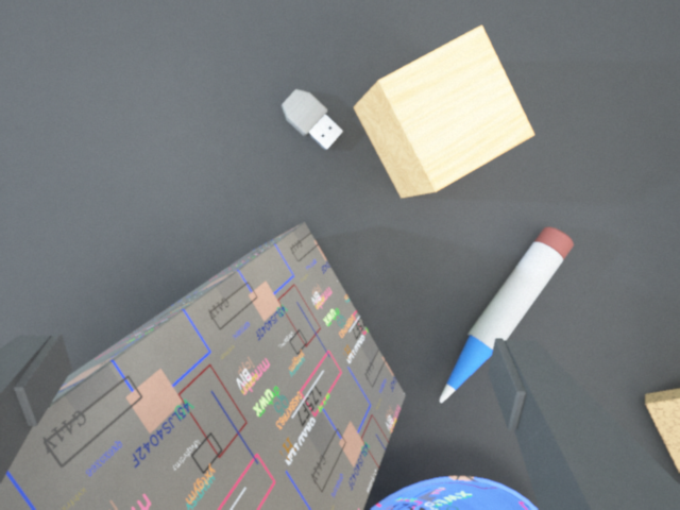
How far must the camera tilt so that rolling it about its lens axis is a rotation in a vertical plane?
79°
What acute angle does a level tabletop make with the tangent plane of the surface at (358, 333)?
57°
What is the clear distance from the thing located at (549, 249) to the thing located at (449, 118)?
51 millimetres
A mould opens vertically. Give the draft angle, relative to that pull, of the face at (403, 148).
0°
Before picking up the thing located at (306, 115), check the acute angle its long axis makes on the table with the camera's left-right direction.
42°
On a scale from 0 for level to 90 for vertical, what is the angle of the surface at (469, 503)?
49°
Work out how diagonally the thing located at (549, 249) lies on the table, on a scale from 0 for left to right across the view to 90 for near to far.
53°
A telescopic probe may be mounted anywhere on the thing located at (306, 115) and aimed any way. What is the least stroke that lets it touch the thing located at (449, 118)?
12 millimetres
